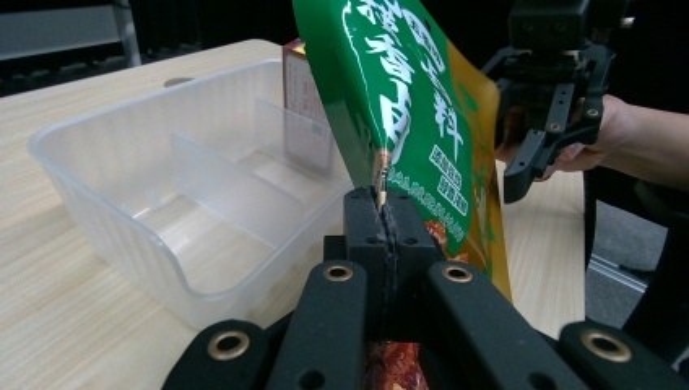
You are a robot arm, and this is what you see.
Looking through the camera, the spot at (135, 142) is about 10.2 in away.
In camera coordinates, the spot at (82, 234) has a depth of 10.3 in.
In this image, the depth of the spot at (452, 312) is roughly 2.4 in.
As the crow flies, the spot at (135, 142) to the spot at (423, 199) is 8.9 in.
